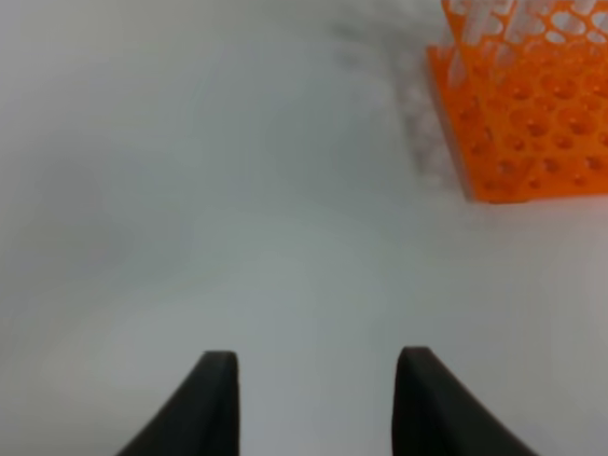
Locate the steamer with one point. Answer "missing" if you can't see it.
missing
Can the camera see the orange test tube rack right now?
Yes.
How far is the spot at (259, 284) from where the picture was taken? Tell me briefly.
I'd say 436 mm.
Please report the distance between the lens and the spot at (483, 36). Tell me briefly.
Its depth is about 522 mm.
